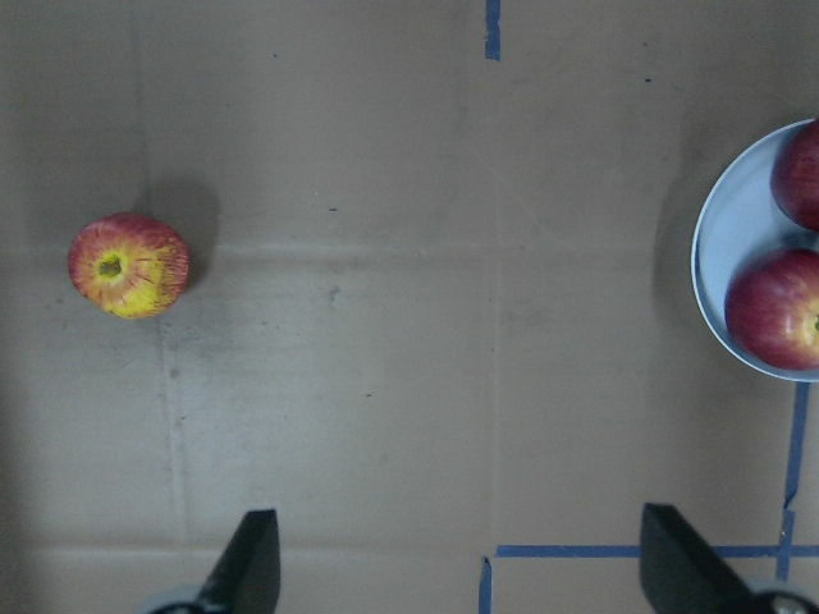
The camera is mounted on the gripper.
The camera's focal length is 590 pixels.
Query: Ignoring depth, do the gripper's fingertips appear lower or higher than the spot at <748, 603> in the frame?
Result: higher
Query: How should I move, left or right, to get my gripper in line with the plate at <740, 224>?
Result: right
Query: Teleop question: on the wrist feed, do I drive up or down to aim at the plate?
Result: up
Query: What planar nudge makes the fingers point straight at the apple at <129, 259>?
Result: 7.6 inches to the left and 2.6 inches up
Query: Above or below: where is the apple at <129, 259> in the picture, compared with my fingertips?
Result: above
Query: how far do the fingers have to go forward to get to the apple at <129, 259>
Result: around 8.7 inches
